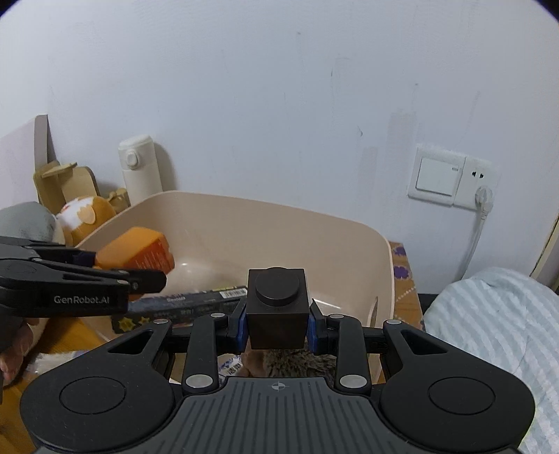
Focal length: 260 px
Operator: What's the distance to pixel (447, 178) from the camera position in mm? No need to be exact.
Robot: Pixel (447, 178) has a depth from the camera of 343 mm.
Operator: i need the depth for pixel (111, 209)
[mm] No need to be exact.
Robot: Looking through the camera, pixel (111, 209) is about 366 mm away.
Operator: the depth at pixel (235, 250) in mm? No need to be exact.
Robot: From the lens, pixel (235, 250) is about 335 mm away.
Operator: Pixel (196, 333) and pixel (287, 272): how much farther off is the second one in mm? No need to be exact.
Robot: How much farther pixel (287, 272) is than pixel (196, 333) from the camera: 43 mm.
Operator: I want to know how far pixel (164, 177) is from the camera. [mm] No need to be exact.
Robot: In this image, the depth of pixel (164, 177) is roughly 444 mm.
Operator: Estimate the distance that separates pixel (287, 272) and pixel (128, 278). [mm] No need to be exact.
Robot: The actual distance between pixel (287, 272) and pixel (128, 278) is close to 106 mm.
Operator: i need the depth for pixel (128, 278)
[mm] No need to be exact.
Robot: The distance from the camera to pixel (128, 278) comes out to 150 mm.
